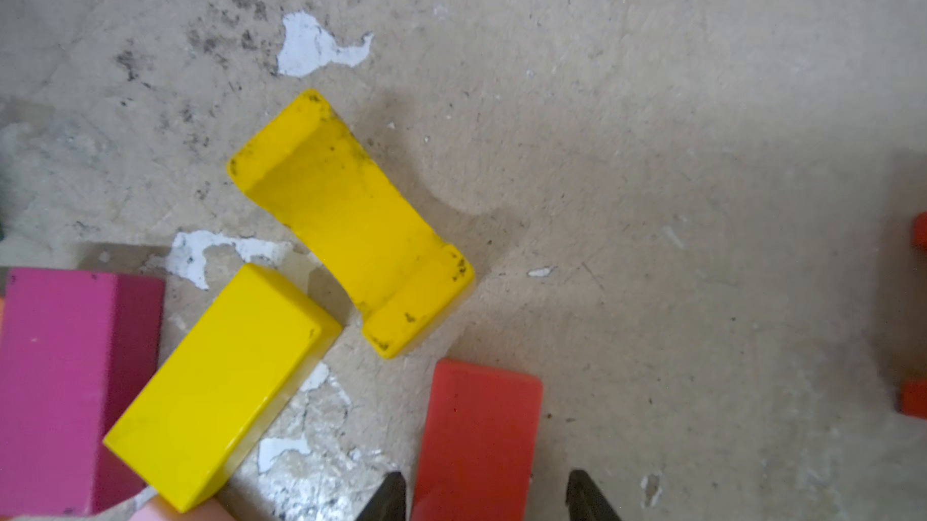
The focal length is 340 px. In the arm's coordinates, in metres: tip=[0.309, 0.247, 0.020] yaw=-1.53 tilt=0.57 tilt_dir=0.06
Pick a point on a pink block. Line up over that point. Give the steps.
Pink block: pixel (79, 340)
Going straight down, the gripper lands at: (482, 493)
Gap right in the picture ≈ -0.105 m
Gap up in the picture ≈ 0.039 m
Picture right, in the arm's axes = (cos(yaw), sin(yaw)) = (cos(-1.53), sin(-1.53)) = (0.041, -0.999)
Picture up, in the arm's axes = (-sin(yaw), cos(yaw)) = (0.999, 0.041)
Move = gap right × picture right + gap up × picture up = -0.105 × (0.041, -0.999) + 0.039 × (0.999, 0.041) = (0.035, 0.106) m
Target = tip + move = (0.309, 0.247) + (0.035, 0.106) = (0.344, 0.353) m
Length of the move = √(0.035² + 0.106²) = 0.112 m
Lined up to begin with (within 0.02 m)? 0.112 ≥ 0.02, so no
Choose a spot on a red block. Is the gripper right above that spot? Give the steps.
Red block: pixel (485, 404)
Going straight down, the gripper lands at: (482, 493)
Gap right in the picture ≈ 0.001 m
Gap up in the picture ≈ 0.024 m
Picture right, in the arm's axes = (cos(yaw), sin(yaw)) = (cos(-1.53), sin(-1.53)) = (0.041, -0.999)
Picture up, in the arm's axes = (-sin(yaw), cos(yaw)) = (0.999, 0.041)
Move = gap right × picture right + gap up × picture up = 0.001 × (0.041, -0.999) + 0.024 × (0.999, 0.041) = (0.024, 0.000) m
Target = tip + move = (0.309, 0.247) + (0.024, 0.000) = (0.333, 0.247) m
Length of the move = √(0.024² + 0.000²) = 0.024 m
Lined up (within 0.02 m)? 0.024 ≥ 0.02, so no
